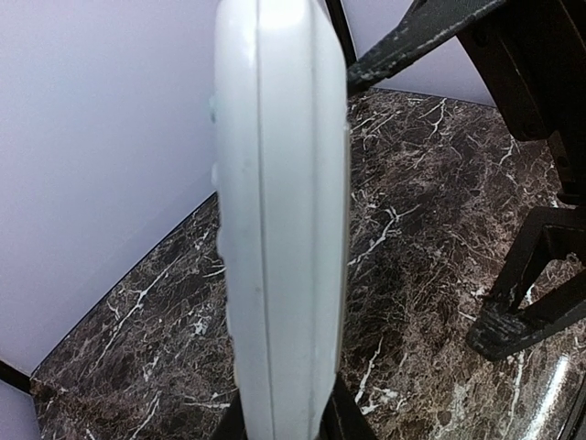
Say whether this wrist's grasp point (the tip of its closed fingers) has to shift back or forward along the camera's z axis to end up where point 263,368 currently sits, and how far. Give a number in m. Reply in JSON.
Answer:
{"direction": "back", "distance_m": 0.042}

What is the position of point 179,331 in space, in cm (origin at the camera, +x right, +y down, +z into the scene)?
(-16.2, 16.7, 44.0)

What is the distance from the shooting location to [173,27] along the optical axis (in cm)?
50.7

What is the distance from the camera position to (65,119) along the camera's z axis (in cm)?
43.9

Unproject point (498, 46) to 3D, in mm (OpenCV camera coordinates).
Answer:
(76, -62, 82)

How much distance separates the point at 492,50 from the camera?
0.281 ft

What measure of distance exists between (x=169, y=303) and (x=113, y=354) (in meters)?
0.139

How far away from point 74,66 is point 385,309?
620mm

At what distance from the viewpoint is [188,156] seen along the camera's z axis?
0.631 m

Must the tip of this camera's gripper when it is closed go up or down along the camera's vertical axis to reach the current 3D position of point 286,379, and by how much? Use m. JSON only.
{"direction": "up", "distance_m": 0.026}

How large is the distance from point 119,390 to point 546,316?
52.1 centimetres

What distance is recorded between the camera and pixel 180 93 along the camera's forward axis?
572 millimetres

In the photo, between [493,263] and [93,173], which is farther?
[93,173]

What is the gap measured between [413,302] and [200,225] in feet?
1.386

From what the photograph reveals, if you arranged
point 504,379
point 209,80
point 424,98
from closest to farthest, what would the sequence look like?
point 504,379, point 209,80, point 424,98

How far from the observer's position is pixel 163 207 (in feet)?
2.067

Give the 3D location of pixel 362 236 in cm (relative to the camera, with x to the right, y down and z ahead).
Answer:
(11.2, 2.3, 45.2)

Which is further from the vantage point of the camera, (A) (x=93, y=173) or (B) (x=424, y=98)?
(B) (x=424, y=98)

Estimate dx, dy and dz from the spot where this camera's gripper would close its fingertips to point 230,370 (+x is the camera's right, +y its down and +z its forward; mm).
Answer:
(-74, 138, 278)

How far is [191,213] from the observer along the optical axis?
26.55 inches

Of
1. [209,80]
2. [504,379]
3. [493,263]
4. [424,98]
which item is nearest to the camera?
[504,379]

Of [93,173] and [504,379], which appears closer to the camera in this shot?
[504,379]

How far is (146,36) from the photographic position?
48.1 cm

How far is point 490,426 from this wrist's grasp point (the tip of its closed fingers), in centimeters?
28.2

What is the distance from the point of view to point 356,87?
0.193 ft

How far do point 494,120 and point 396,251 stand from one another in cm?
39.4

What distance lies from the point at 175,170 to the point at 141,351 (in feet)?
1.194
